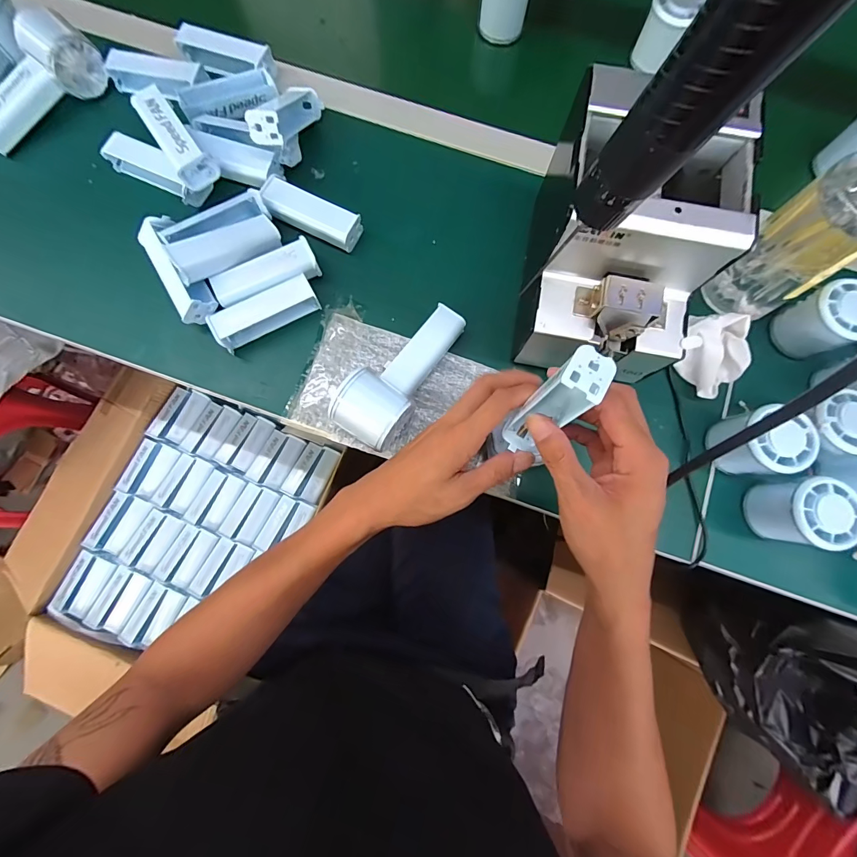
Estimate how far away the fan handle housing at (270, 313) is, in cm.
38.2
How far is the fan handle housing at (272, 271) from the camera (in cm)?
39.3
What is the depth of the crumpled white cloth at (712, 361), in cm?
36.9
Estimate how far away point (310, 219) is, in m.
0.388
